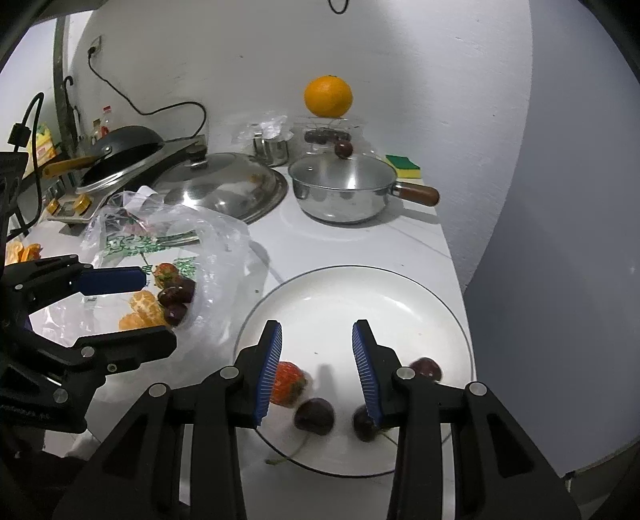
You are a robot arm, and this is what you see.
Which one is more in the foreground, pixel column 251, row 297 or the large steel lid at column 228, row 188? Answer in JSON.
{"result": "pixel column 251, row 297"}
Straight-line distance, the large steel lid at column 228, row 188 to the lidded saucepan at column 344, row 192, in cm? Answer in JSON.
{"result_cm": 19.2}
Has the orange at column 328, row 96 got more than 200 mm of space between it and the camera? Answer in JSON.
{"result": true}
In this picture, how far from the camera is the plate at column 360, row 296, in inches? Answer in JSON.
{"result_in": 9.2}
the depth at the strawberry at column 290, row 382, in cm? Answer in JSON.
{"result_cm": 14.8}
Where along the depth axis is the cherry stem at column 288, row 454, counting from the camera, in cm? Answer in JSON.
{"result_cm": 11.5}
